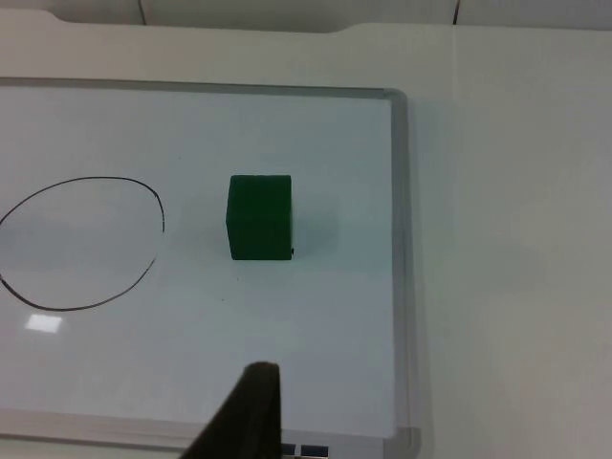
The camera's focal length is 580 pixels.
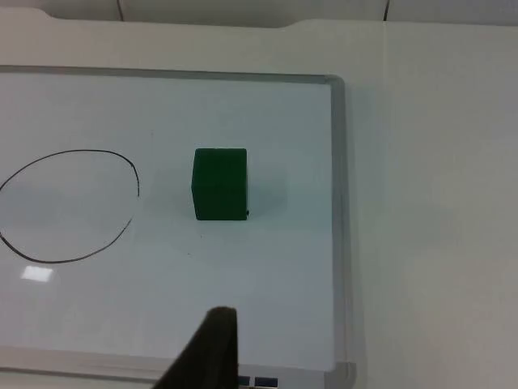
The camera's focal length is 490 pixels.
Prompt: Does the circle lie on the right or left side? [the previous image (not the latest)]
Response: left

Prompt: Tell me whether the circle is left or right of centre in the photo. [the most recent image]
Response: left

